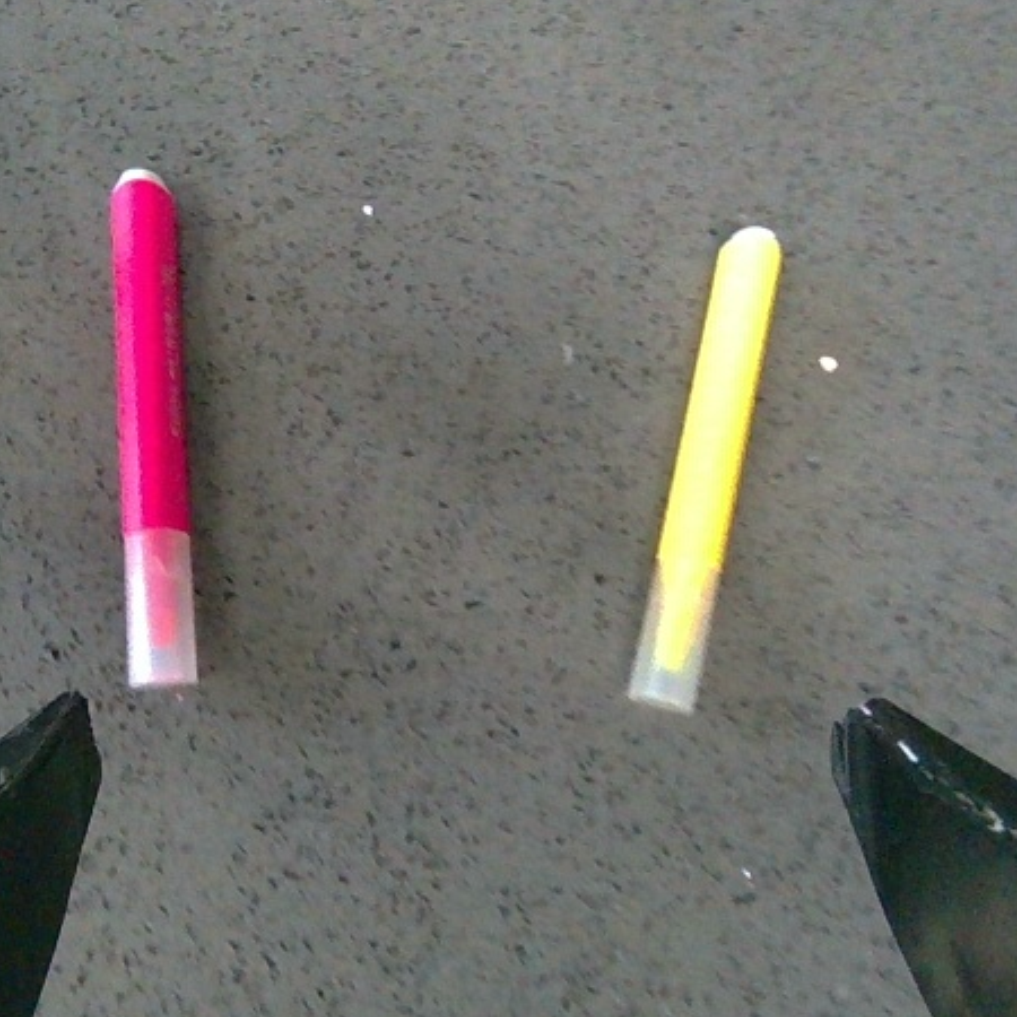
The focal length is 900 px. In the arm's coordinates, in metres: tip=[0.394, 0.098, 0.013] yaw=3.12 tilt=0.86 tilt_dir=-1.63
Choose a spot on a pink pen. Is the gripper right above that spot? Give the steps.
Pink pen: at (143, 206)
Where the gripper would land: (382, 781)
Offset right in the picture ≈ -0.063 m
Offset up in the picture ≈ 0.135 m
Picture right, in the arm's axes = (cos(yaw), sin(yaw)) = (cos(3.12), sin(3.12)) = (-1.000, 0.022)
Picture up, in the arm's axes = (-sin(yaw), cos(yaw)) = (-0.022, -1.000)
Move = offset right * picture right + offset up * picture up = -0.063 * (-1.000, 0.022) + 0.135 * (-0.022, -1.000) = (0.060, -0.136) m
Goal = tip + move = (0.394, 0.098) + (0.060, -0.136) = (0.454, -0.038) m
Distance to move = sqrt(0.060^2 + (-0.136)^2) = 0.149 m
Lined up (within 0.02 m)? 0.149 >= 0.02, so no
